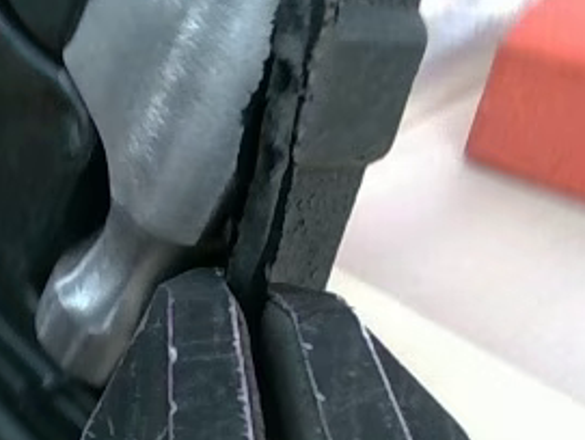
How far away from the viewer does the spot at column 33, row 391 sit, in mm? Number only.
99
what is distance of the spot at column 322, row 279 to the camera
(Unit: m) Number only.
0.088
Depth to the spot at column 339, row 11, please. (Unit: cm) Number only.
7.3
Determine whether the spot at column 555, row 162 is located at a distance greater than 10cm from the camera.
Yes
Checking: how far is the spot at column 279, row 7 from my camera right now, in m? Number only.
0.074
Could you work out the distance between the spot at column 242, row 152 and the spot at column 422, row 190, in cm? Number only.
22.1
